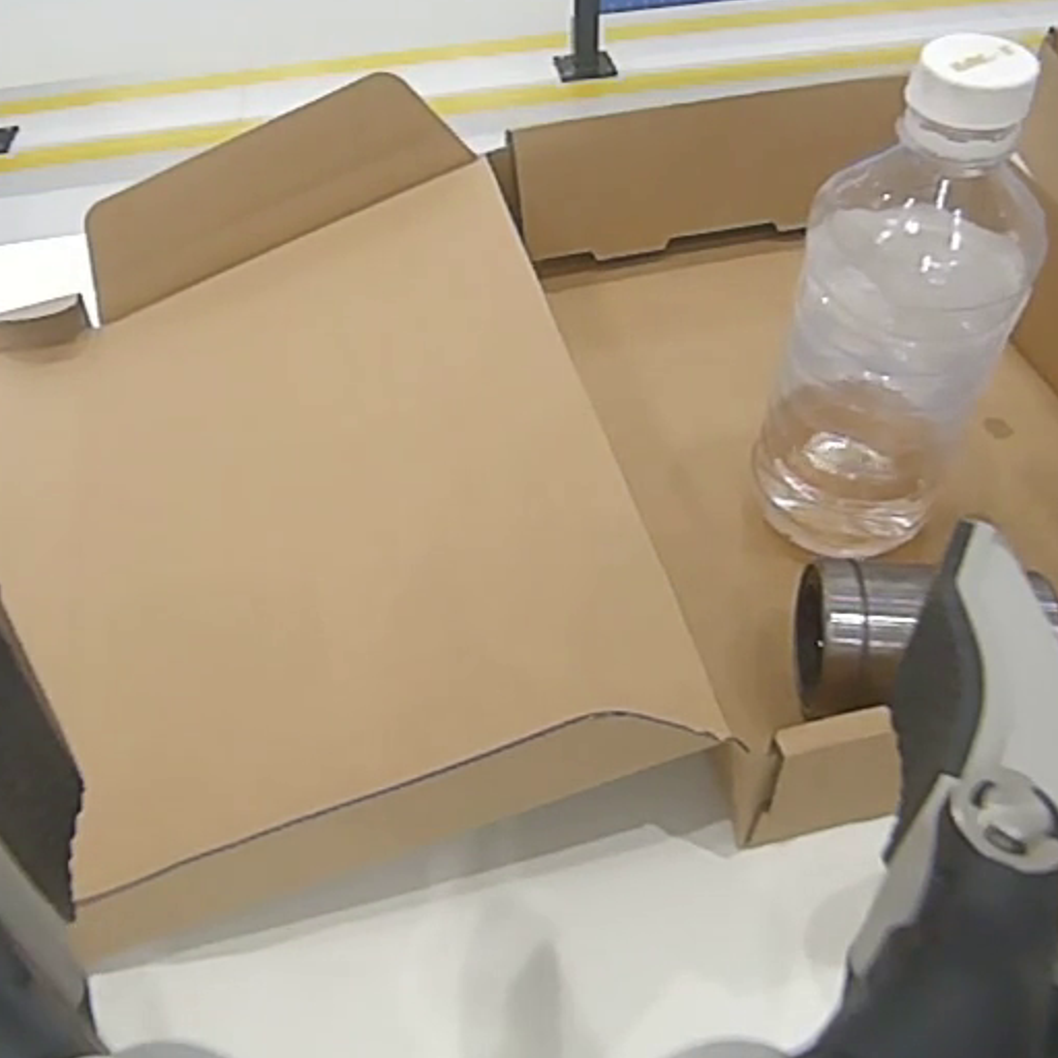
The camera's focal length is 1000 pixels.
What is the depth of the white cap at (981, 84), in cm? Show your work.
True size ~ 2.9 cm
Edges: (915, 68), (1031, 97)
Size in the image = sqrt((1031 - 915)**2 + (97 - 68)**2) = 120 px
Distance from the camera = focal length * true size / size in the image = 1000 * 2.9 / 120 = 24.2 cm
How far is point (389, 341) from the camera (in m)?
0.40
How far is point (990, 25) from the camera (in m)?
2.23
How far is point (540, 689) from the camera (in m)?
0.28
